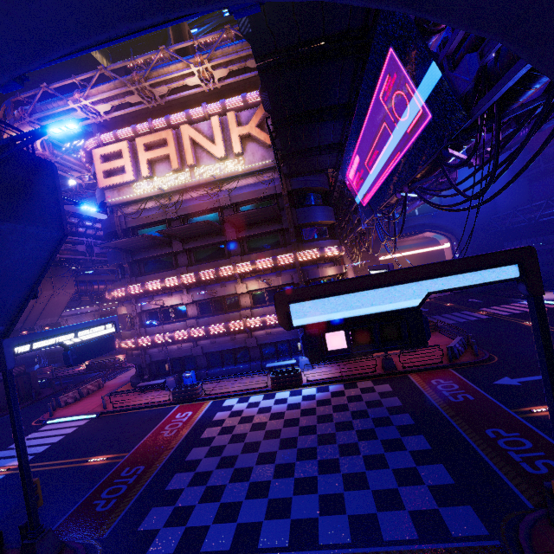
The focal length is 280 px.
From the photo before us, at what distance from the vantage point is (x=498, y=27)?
3.64m

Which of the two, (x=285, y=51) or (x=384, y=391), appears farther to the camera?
(x=384, y=391)

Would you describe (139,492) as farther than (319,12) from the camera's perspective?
Yes

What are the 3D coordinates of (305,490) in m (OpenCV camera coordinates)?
(1.05, 7.75, 10.06)

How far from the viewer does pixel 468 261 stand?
562cm

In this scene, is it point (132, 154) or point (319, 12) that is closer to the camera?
point (319, 12)

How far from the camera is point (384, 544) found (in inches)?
300

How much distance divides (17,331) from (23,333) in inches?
949

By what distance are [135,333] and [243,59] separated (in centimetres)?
2423

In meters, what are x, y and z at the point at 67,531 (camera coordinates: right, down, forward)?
(-7.75, 9.42, 10.27)

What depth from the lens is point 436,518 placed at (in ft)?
26.5

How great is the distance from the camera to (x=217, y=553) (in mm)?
8281

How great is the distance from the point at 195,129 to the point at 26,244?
1803cm

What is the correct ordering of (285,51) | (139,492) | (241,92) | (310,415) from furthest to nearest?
(241,92) → (310,415) → (139,492) → (285,51)

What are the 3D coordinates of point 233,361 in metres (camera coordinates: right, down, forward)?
(-3.94, 7.60, 24.94)

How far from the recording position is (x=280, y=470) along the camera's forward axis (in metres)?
11.4

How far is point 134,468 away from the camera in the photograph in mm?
13414

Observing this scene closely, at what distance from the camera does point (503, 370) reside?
16.3 meters

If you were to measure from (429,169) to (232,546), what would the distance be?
15433 mm

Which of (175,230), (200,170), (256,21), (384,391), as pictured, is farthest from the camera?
(200,170)

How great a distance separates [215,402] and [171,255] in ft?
44.0

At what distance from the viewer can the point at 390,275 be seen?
19.1 feet

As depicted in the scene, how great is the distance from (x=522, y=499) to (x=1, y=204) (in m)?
17.8
